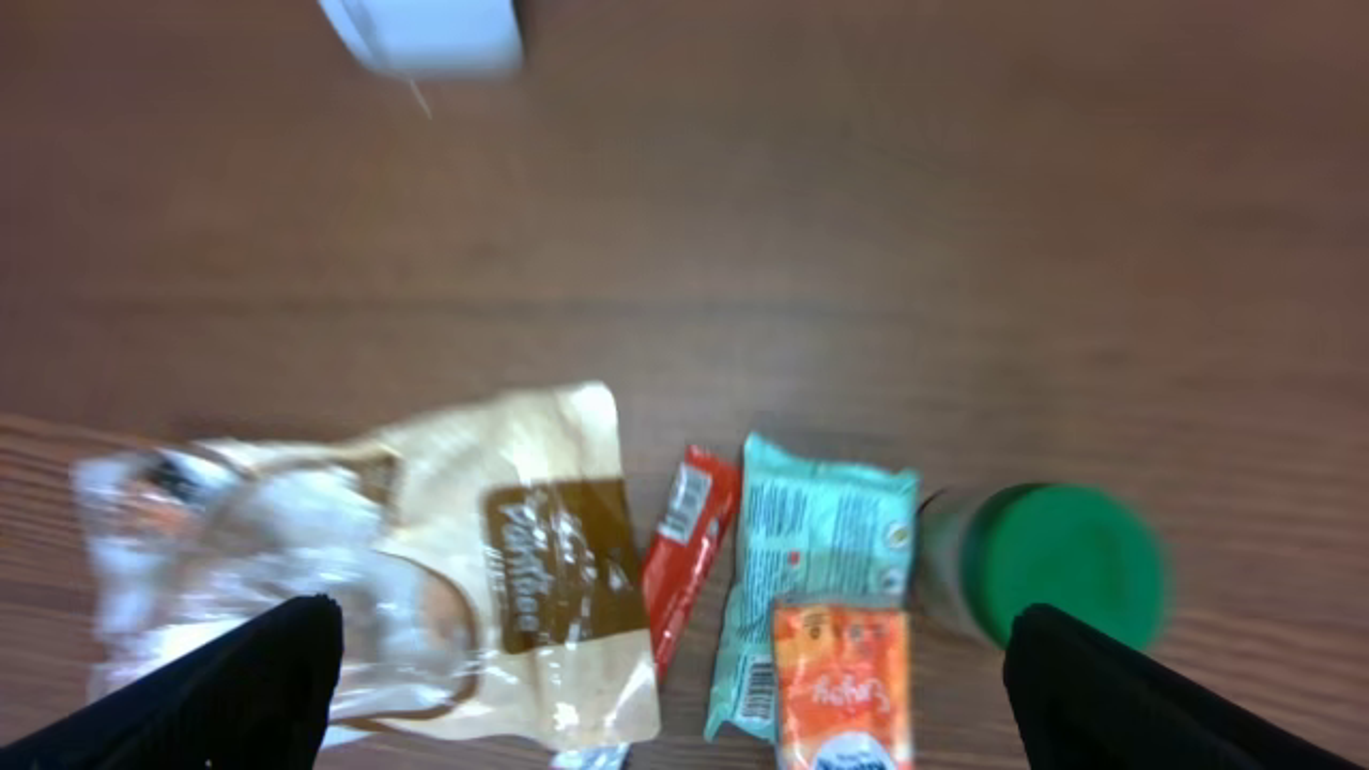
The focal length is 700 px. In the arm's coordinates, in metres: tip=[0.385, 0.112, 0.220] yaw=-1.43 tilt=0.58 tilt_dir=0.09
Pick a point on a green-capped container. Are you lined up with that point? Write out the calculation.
Green-capped container: at (1049, 567)
Spot straight below the gripper: (664, 530)
Gap right in the picture: about 0.133 m
Gap up in the picture: about -0.008 m
Picture right, in the arm's axes = (cos(yaw), sin(yaw)) = (cos(-1.43), sin(-1.43)) = (0.140, -0.990)
Picture up, in the arm's axes = (-sin(yaw), cos(yaw)) = (0.990, 0.140)
Move = gap right * picture right + gap up * picture up = 0.133 * (0.140, -0.990) + (-0.008) * (0.990, 0.140) = (0.011, -0.133) m
Target = tip + move = (0.385, 0.112) + (0.011, -0.133) = (0.396, -0.021) m
Length of the move = sqrt(0.011^2 + (-0.133)^2) = 0.133 m
Lined up (within 0.02 m)? 0.133 >= 0.02, so no
